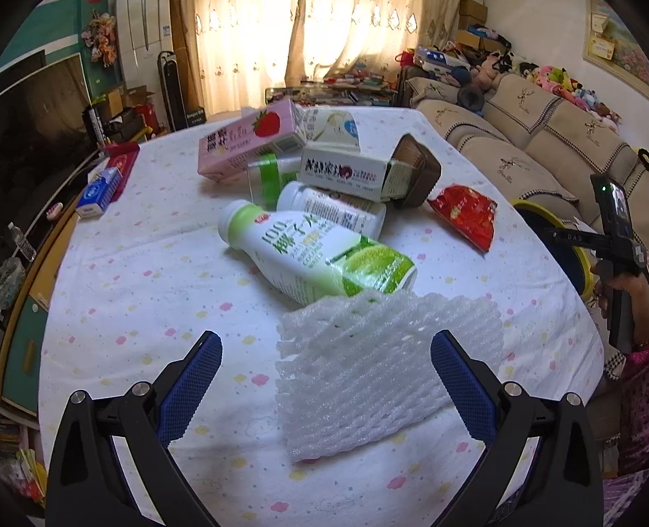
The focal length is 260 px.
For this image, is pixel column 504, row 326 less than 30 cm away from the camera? Yes.
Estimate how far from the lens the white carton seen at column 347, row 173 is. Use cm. 18.0 cm.
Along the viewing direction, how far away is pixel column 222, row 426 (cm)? 12.7 cm.
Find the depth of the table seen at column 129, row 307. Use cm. 17.3 cm.
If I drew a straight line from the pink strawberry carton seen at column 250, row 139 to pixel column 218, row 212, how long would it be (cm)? 8.2 cm.
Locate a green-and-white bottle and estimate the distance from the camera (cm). column 313, row 257, 14.9 cm
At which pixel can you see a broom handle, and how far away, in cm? Can't see any broom handle.
